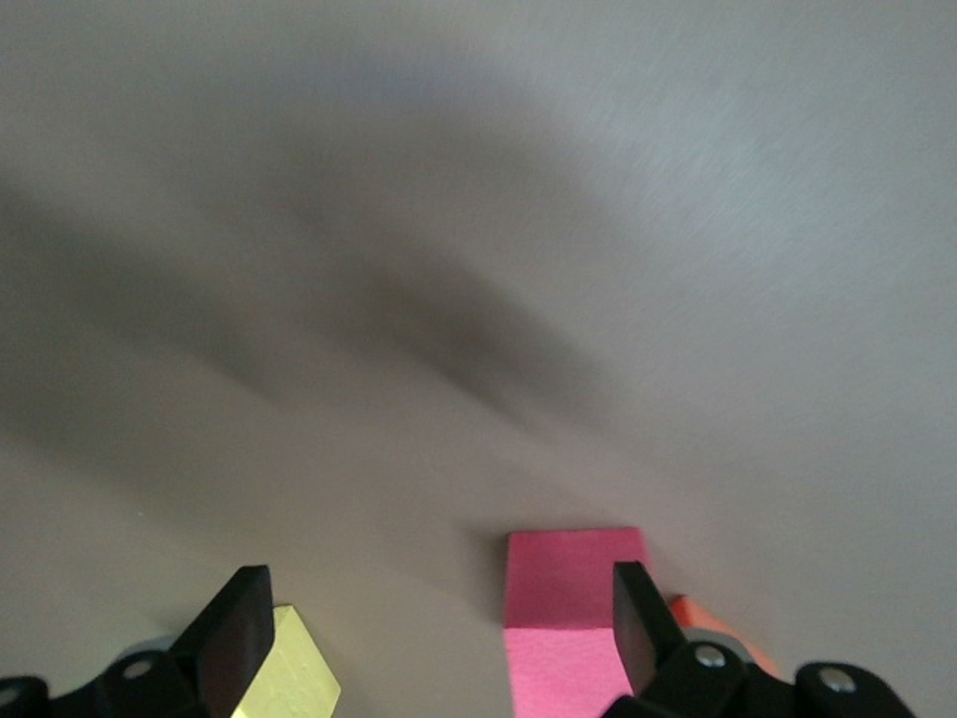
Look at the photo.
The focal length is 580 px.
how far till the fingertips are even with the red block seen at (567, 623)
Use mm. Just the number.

50

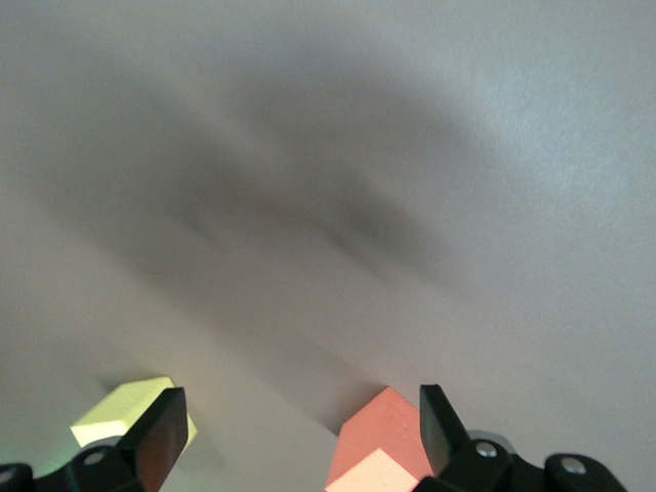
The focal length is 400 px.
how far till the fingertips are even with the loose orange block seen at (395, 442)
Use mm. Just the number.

93

